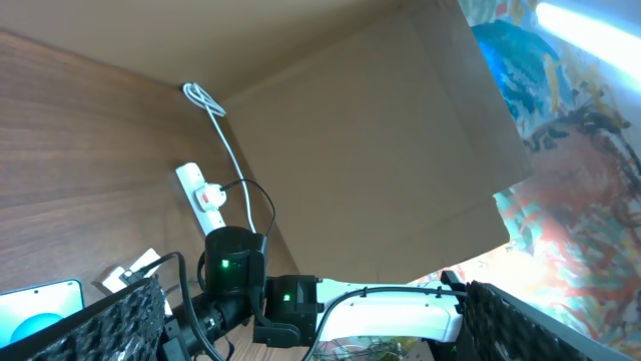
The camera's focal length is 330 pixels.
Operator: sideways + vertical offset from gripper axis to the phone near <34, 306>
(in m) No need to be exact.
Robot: Go 0.27 meters to the left and 0.17 meters down.
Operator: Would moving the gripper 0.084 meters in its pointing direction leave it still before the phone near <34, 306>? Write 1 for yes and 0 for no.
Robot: 1
